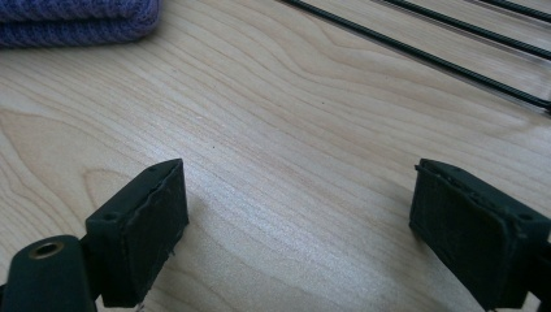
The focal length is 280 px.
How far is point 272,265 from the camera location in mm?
94

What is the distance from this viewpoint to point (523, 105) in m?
0.12

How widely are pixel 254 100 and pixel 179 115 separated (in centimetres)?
3.3

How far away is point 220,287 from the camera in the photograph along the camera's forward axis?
9.1 centimetres

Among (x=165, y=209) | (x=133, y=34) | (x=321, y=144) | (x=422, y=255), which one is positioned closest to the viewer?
(x=165, y=209)

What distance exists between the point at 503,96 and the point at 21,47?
23.4 cm

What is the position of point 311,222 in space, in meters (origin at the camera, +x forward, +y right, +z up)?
(0.100, 0.013, -0.024)

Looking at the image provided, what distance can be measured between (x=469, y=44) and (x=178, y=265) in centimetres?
16.9

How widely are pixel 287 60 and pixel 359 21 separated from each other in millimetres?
49

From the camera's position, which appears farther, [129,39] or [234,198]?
[129,39]

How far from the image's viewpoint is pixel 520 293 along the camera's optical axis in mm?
58

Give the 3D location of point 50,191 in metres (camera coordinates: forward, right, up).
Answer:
(0.107, -0.086, -0.014)

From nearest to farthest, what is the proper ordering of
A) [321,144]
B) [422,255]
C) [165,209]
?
[165,209] → [422,255] → [321,144]

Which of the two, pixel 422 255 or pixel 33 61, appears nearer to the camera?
pixel 422 255

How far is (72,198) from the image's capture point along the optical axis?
0.346 feet

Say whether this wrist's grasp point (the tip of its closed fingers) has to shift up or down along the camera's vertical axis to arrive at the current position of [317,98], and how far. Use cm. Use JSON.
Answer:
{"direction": "up", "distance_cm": 3.2}

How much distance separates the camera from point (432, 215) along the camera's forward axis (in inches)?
3.06

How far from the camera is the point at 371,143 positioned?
0.12 m

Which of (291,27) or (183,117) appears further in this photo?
(291,27)

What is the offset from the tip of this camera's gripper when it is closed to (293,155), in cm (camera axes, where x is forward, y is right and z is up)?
(0.1, -0.2, 0.7)

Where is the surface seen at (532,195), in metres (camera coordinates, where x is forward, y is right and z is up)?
(0.104, 0.096, -0.015)

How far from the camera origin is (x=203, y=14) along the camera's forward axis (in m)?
0.16

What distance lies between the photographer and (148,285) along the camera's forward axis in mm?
66

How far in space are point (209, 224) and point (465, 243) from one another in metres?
0.08

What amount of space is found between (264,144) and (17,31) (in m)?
0.13

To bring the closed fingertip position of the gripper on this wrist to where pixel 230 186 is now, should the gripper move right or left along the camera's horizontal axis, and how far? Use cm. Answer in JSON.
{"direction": "left", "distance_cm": 2.6}

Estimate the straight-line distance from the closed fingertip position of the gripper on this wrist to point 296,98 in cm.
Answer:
3.6
